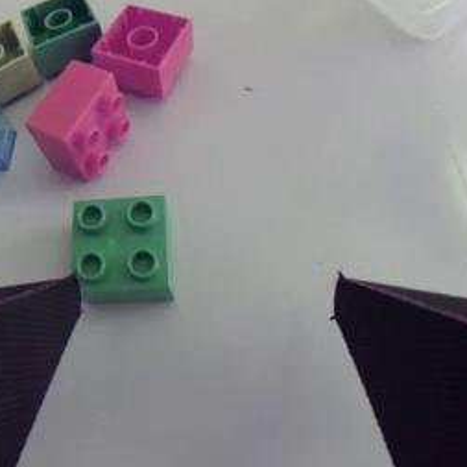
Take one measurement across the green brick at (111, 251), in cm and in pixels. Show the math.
True size ≈ 3.1 cm
Opposite edges: (71, 255), (167, 247)
Apparent size = √((167 - 71)² + (255 - 247)²) = 96 px
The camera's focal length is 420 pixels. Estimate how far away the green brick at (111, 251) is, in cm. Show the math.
Distance from the camera = focal length × true size / apparent size = 420 × 3.1 / 96 = 13.6 cm
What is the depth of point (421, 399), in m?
0.062
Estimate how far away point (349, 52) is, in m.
0.189
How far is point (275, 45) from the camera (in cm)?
19.0
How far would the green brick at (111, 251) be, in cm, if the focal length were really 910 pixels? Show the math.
Distance from the camera = focal length × true size / apparent size = 910 × 3.1 / 96 = 29.4 cm
